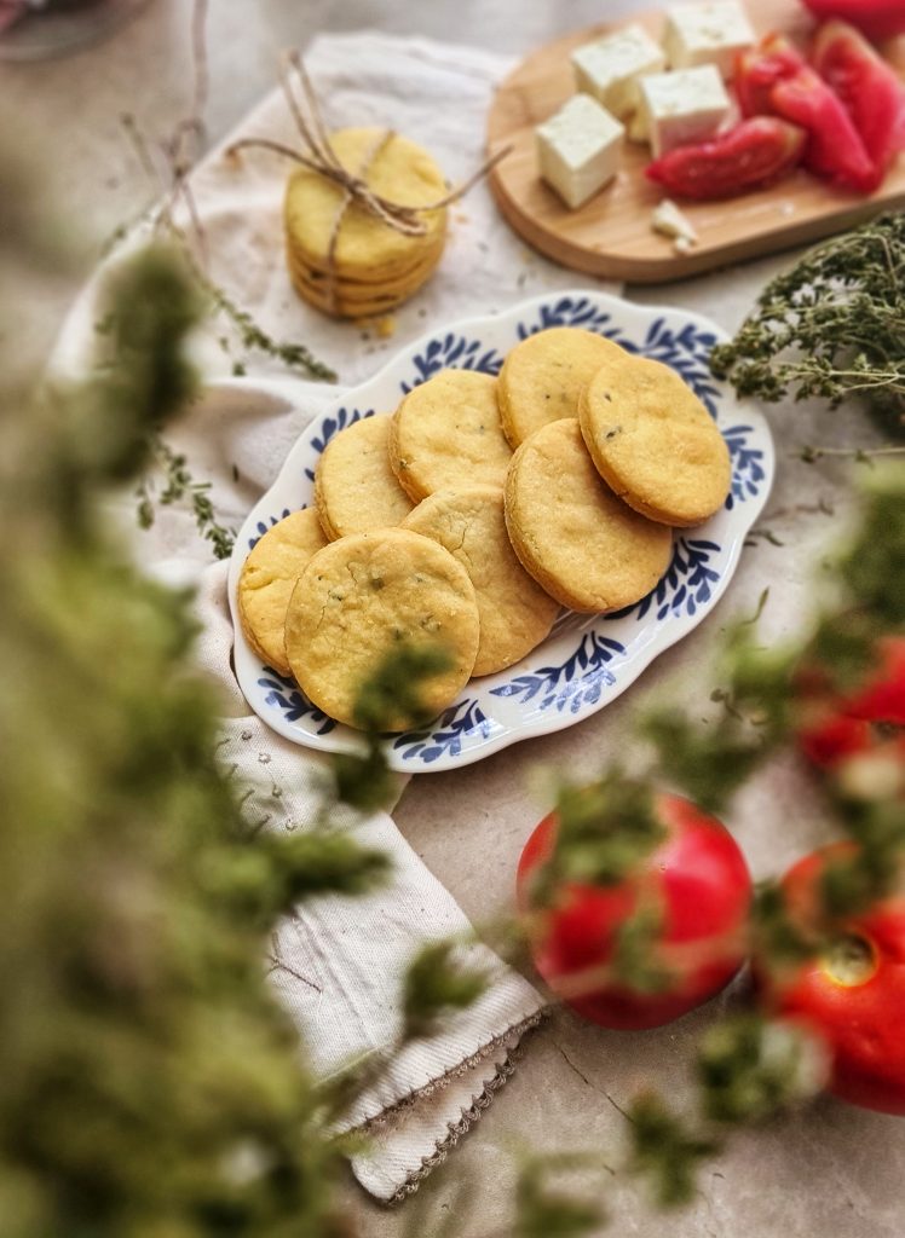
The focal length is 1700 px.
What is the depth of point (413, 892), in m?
0.546
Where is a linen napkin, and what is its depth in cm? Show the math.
Pixel: (243, 466)
Endpoints: (312, 50), (373, 1193)
Span in pixels = √((373 − 312)² + (1193 − 50)²) = 1145 px
Physical span ≈ 41.4 cm
Depth = focal length × physical span / span in pixels = 1700 × 41.4 / 1145 = 61.5 cm
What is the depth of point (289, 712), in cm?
55.5
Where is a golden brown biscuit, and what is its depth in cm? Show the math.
Pixel: (379, 618)
Endpoints: (287, 653), (470, 580)
Span in pixels = √((470 − 287)² + (653 − 580)²) = 197 px
Physical span ≈ 6.3 cm
Depth = focal length × physical span / span in pixels = 1700 × 6.3 / 197 = 54.4 cm
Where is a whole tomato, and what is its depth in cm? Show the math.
Pixel: (682, 935)
Endpoints: (539, 970), (747, 871)
Span in pixels = √((747 − 539)² + (970 − 871)²) = 230 px
Physical span ≈ 6.8 cm
Depth = focal length × physical span / span in pixels = 1700 × 6.8 / 230 = 50.3 cm
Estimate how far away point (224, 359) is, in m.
0.646
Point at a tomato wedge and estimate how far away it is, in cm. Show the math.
Pixel: (731, 160)
Endpoints: (652, 179), (805, 138)
Span in pixels = √((805 − 652)² + (179 − 138)²) = 158 px
Physical span ≈ 5.9 cm
Depth = focal length × physical span / span in pixels = 1700 × 5.9 / 158 = 63.5 cm
